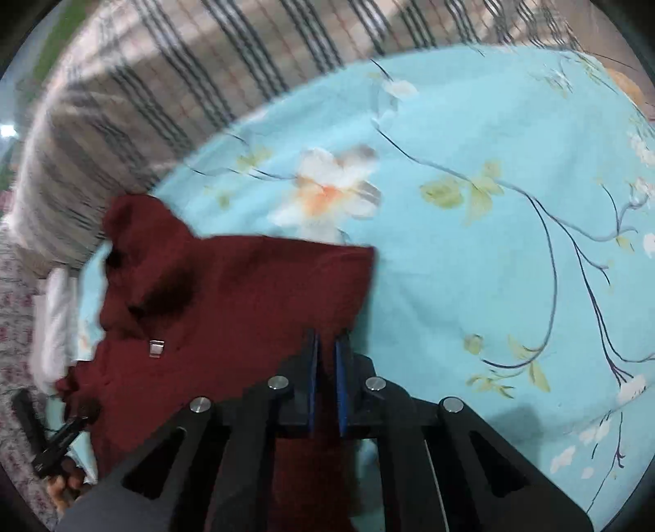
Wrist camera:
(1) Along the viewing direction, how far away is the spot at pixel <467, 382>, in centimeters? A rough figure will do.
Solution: 10 centimeters.
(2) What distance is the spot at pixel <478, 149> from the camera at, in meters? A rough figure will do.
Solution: 0.16 meters.
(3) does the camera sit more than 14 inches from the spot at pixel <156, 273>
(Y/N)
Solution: N.
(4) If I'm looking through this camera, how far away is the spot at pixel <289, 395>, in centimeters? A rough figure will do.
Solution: 7 centimeters.
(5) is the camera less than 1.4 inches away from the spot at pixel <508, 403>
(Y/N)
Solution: N.
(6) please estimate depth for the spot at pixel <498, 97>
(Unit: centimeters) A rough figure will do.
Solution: 16 centimeters.
